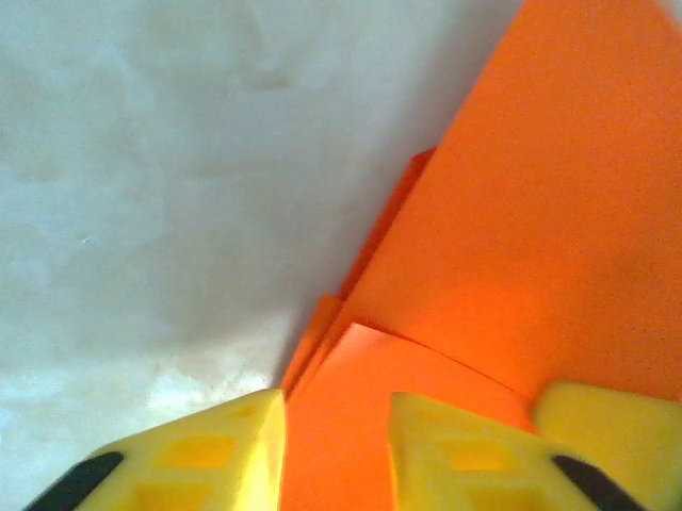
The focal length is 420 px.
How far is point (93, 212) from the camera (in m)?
0.097
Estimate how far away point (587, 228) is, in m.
0.128
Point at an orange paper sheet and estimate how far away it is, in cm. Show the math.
Position in the image: (526, 260)
Endpoints: (490, 376), (493, 56)
Size in the image = √((493 - 490)² + (376 - 56)²) = 320 px
Physical size ≈ 9.1 cm
Distance = focal length · physical size / size in the image = 420 · 9.1 / 320 = 11.9 cm
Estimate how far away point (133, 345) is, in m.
0.107
